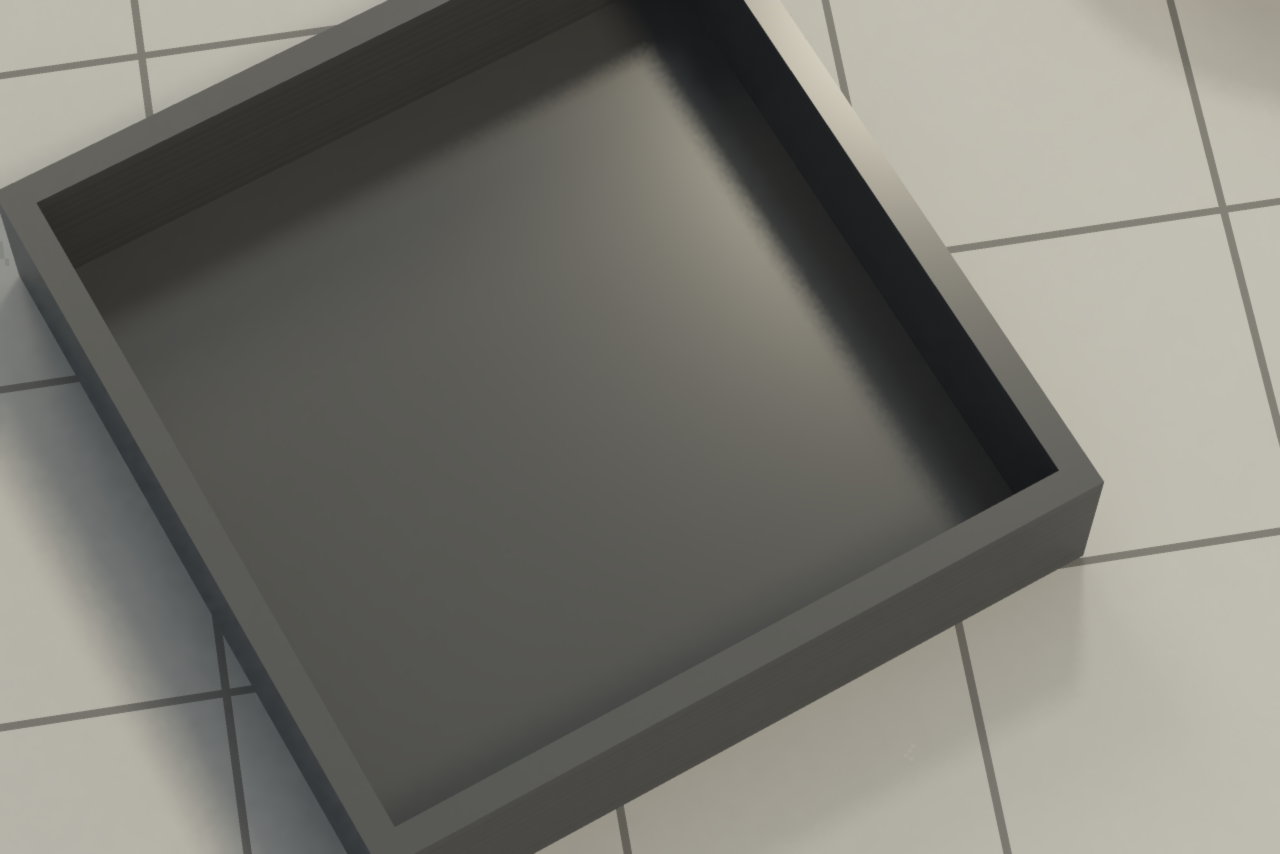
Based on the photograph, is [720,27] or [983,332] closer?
[983,332]

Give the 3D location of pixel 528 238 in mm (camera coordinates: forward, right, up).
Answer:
(631, -18, 30)

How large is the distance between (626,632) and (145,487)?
3.01 inches

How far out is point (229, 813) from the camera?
595 millimetres

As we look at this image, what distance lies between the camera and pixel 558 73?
2.110 feet

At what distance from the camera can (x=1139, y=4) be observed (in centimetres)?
65.3

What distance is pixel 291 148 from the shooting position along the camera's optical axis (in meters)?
0.632

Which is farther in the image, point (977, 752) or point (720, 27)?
point (720, 27)

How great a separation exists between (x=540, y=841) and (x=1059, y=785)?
0.257 feet

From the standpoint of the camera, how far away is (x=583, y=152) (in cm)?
63.7

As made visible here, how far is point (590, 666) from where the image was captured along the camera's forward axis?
602 millimetres

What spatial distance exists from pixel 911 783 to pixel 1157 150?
0.115 m

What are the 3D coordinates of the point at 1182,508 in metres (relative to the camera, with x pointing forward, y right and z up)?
(0.616, 0.084, -0.013)

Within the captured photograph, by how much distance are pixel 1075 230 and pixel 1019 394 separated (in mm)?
52

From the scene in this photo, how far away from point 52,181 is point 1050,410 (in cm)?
15.4

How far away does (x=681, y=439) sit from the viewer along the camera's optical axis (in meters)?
0.617

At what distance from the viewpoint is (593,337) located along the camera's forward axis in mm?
624

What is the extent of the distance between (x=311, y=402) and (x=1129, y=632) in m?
0.131

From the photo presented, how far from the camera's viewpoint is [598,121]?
640mm

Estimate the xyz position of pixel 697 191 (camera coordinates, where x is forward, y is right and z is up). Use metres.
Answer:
(0.635, 0.009, 0.037)
